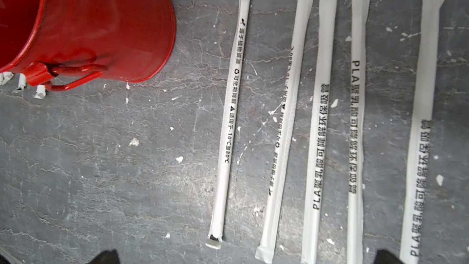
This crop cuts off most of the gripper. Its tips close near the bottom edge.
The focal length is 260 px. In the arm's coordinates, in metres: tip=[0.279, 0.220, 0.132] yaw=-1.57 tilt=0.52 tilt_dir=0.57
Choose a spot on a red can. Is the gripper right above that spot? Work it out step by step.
Red can: pixel (90, 27)
Where the gripper would land: (296, 175)
Error right in the image ≈ -0.112 m
Error up in the image ≈ 0.096 m
Image right, in the arm's axes = (cos(yaw), sin(yaw)) = (cos(-1.57), sin(-1.57)) = (0.001, -1.000)
Image up, in the arm's axes = (-sin(yaw), cos(yaw)) = (1.000, 0.001)
Move = error right × image right + error up × image up = -0.112 × (0.001, -1.000) + 0.096 × (1.000, 0.001) = (0.096, 0.112) m
Target = tip + move = (0.279, 0.220) + (0.096, 0.112) = (0.375, 0.332) m
Length of the move = √(0.096² + 0.112²) = 0.148 m
Lined up (within 0.02 m)? 0.148 ≥ 0.02, so no
